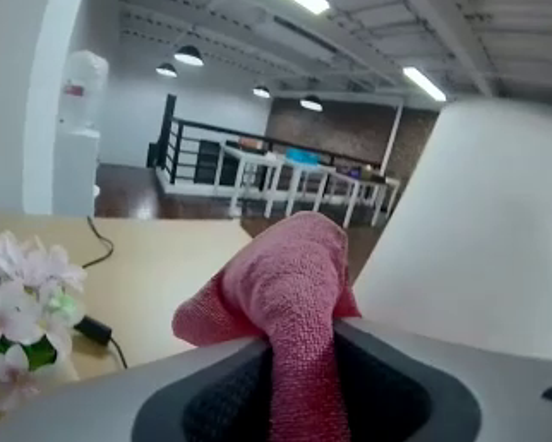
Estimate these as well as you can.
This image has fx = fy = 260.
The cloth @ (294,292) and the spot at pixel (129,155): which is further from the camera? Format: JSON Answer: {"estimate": "spot at pixel (129,155)"}
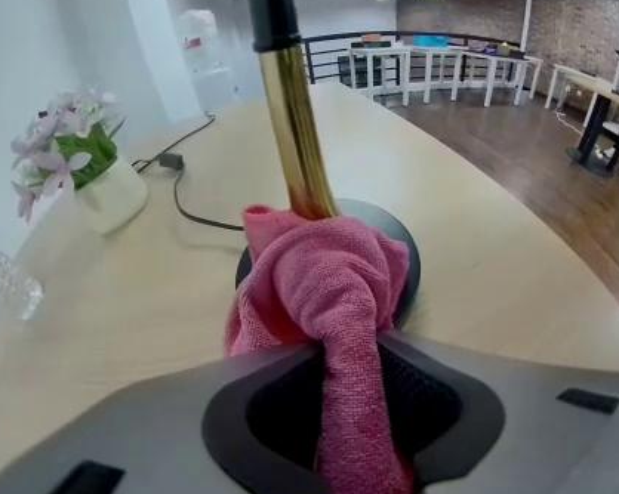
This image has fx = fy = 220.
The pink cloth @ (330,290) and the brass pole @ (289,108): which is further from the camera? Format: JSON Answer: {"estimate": "pink cloth"}
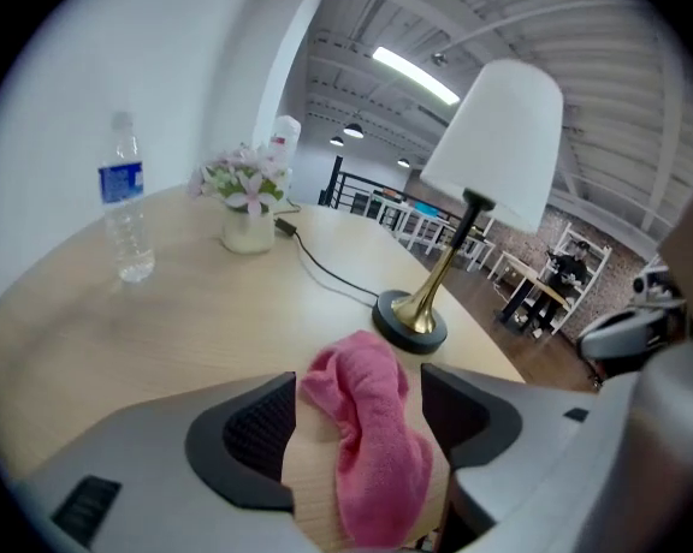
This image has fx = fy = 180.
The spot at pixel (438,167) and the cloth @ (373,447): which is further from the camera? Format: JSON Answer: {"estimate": "spot at pixel (438,167)"}
